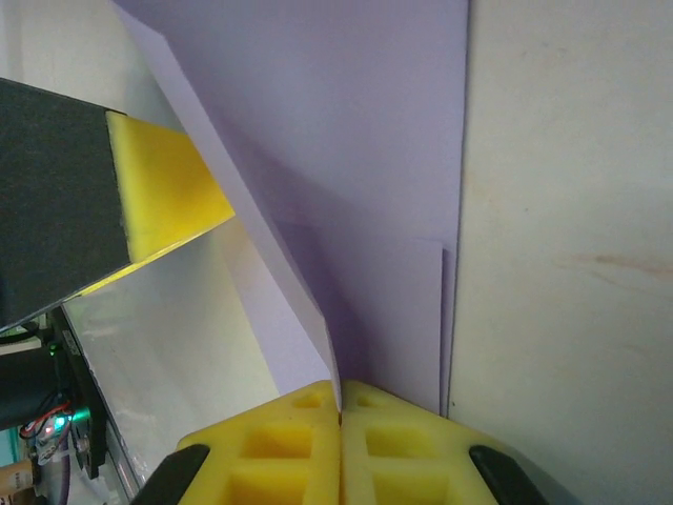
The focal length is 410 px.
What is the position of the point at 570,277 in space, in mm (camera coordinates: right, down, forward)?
(35, 4, 61)

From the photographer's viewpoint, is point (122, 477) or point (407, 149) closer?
point (407, 149)

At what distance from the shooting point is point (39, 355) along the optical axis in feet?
1.18

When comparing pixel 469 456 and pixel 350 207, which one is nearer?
pixel 469 456

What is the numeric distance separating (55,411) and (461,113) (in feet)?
1.38

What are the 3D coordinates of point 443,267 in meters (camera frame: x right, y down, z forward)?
(0.020, 0.003, 0.076)

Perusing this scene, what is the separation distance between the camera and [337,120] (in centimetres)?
8.9

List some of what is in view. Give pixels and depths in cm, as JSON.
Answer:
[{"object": "paper", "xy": [358, 158], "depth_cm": 8.6}]

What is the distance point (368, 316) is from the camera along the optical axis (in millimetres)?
90

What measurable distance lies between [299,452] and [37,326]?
450 mm

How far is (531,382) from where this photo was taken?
6.7 cm

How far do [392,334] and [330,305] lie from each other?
0.75 inches

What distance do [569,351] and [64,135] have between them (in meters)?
0.11

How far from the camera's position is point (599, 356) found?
5.9 cm

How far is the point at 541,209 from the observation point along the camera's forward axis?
0.208 ft

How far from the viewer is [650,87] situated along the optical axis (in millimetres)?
52

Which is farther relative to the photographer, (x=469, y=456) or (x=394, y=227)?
(x=394, y=227)

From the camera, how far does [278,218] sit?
10.9 centimetres
